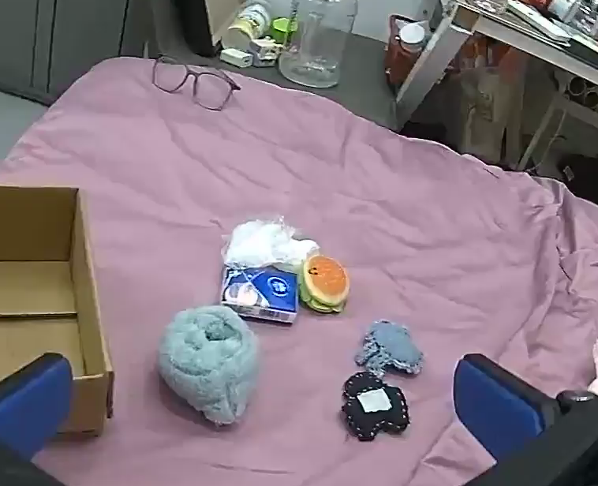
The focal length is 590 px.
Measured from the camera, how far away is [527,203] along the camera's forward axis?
0.858 m

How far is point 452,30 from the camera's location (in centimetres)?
85.6

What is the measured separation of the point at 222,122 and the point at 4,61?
1.098 metres

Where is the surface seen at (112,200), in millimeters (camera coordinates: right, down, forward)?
(-209, -47, 639)

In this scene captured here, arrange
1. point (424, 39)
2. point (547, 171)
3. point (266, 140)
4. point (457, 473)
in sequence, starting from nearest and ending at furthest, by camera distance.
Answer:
point (457, 473)
point (266, 140)
point (424, 39)
point (547, 171)

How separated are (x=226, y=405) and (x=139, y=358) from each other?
10.1 cm

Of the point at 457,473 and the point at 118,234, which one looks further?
the point at 118,234

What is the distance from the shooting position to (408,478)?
460 mm

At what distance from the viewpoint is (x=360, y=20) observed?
1320 millimetres

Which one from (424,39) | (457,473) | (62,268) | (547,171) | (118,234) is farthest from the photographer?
(547,171)

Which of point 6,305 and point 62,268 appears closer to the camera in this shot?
point 6,305

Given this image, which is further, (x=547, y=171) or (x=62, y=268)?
(x=547, y=171)

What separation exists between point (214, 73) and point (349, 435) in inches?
23.07

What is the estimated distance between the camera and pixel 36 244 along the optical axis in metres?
0.518

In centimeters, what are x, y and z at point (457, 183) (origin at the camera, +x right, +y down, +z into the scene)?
(23.2, -8.6, 83.9)

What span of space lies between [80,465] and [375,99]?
0.866 metres

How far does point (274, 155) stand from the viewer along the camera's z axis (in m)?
0.777

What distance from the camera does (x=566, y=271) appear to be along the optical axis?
2.539ft

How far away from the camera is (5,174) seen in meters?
0.613

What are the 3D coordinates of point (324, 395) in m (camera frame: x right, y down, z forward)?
(0.024, 0.136, 0.514)

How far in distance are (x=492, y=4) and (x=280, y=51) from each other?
414 mm

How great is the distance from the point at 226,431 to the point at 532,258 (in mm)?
496

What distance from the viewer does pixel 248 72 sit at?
1.043m
